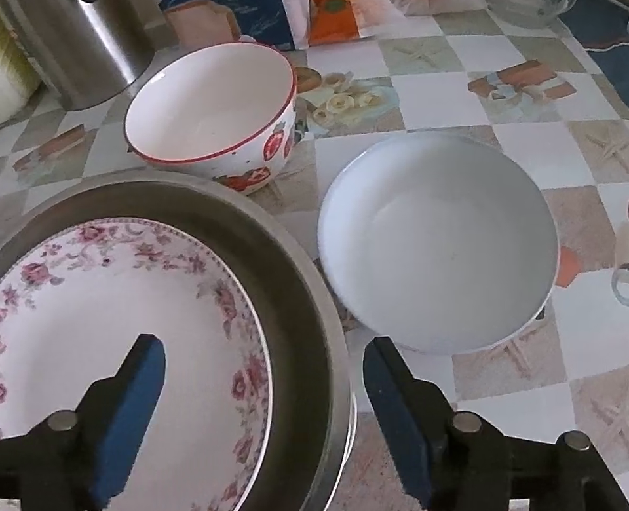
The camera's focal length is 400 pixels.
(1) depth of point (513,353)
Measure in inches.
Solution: Point (513,353) is at a depth of 7.7 inches.
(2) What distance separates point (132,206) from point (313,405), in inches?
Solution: Between point (132,206) and point (313,405), the distance is 5.7 inches.
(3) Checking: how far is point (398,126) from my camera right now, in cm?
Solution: Point (398,126) lies at roughly 27.8 centimetres from the camera.
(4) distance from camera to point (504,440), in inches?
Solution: The camera is separated from point (504,440) by 2.8 inches.
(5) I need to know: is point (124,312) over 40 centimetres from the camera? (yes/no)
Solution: no
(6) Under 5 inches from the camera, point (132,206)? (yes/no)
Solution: no
